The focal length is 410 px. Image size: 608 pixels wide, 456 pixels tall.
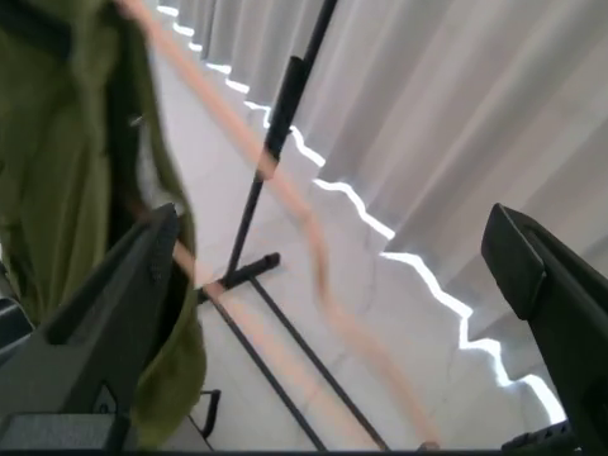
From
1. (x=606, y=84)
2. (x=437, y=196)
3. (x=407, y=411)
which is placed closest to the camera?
(x=606, y=84)

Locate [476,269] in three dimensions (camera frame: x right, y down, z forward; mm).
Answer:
(587, 139, 1385)

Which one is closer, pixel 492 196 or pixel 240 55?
pixel 492 196

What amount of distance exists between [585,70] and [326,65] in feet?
2.944

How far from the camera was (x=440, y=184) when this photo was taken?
4.555ft

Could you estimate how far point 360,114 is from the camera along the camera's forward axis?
1.498 metres

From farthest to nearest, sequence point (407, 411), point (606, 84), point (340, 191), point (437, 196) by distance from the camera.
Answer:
point (340, 191) > point (437, 196) > point (407, 411) > point (606, 84)

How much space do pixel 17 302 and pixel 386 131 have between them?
1.332m

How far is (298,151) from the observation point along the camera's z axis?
70.42 inches

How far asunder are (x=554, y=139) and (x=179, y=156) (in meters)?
1.231

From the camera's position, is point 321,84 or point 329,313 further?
point 321,84

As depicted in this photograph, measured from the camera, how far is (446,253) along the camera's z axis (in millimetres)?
1494

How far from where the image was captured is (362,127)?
1.528 m

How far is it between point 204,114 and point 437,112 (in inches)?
38.25

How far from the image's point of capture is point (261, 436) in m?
1.017

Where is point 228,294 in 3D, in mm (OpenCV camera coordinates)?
(-228, 202, 1243)

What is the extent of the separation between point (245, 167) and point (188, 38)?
0.933 metres

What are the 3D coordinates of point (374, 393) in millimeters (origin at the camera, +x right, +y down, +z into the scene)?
(205, 481, 1187)

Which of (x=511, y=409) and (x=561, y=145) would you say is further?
(x=511, y=409)

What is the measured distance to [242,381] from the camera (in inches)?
42.67

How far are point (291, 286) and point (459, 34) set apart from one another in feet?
2.981

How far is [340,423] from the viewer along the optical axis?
1.098 metres

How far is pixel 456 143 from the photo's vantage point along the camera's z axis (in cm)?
130.2
